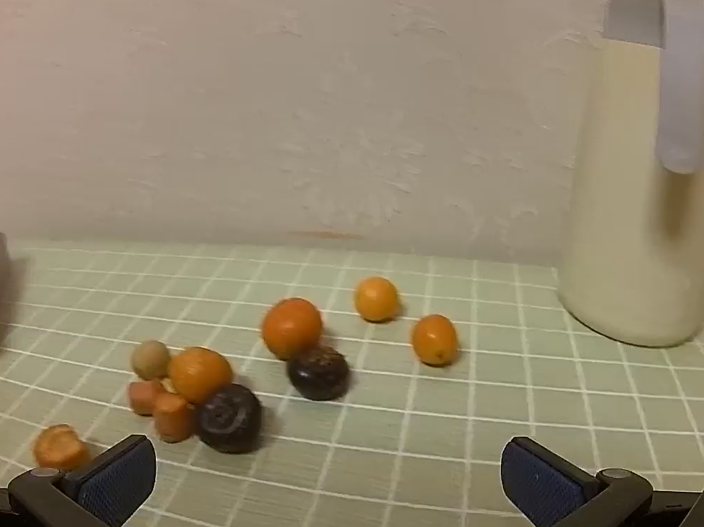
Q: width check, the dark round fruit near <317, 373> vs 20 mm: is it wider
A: Yes.
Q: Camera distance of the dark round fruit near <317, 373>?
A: 317 mm.
